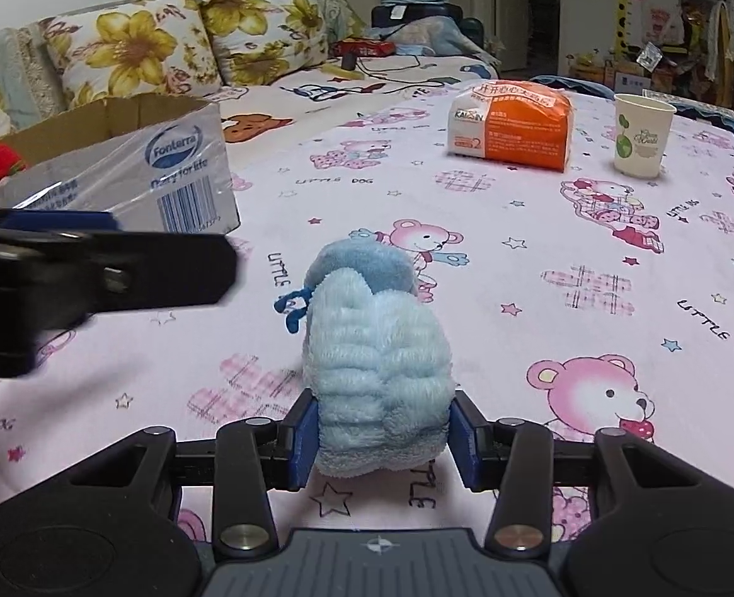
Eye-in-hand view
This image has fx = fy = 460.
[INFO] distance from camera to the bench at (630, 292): 229 millimetres
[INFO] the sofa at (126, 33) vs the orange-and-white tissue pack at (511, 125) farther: The sofa
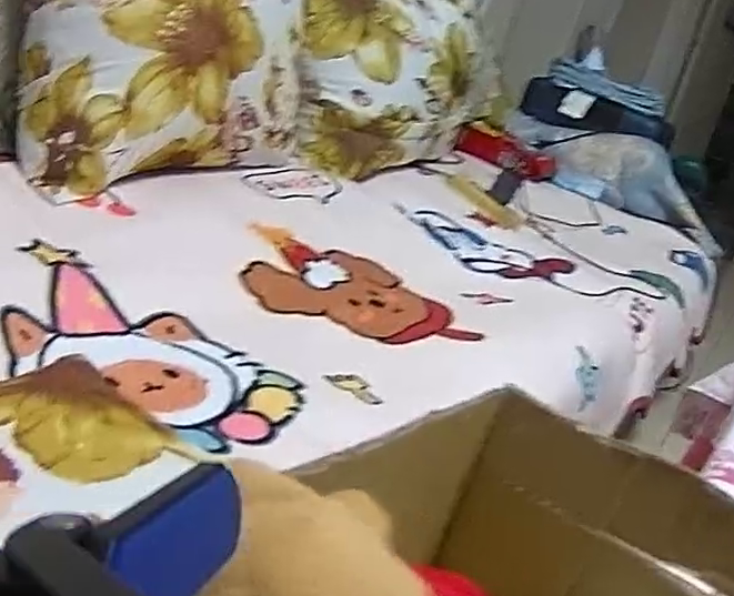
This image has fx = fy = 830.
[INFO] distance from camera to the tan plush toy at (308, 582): 155 millimetres
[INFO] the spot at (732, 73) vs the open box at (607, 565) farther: The spot at (732, 73)
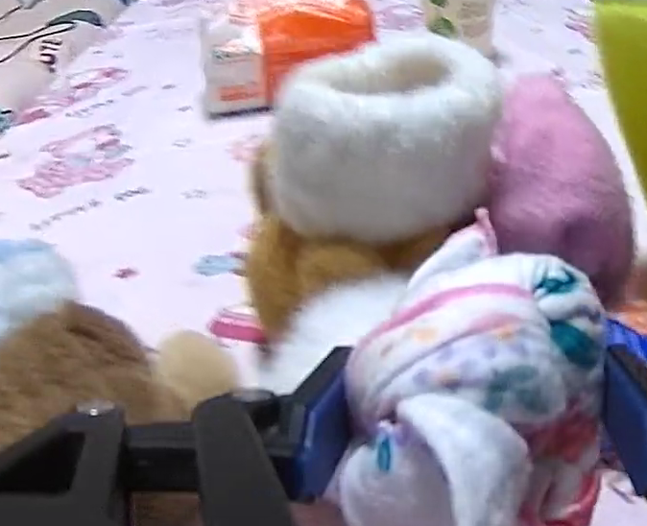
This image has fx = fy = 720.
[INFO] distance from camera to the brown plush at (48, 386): 149 millimetres
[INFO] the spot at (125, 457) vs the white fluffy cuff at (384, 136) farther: The white fluffy cuff at (384, 136)
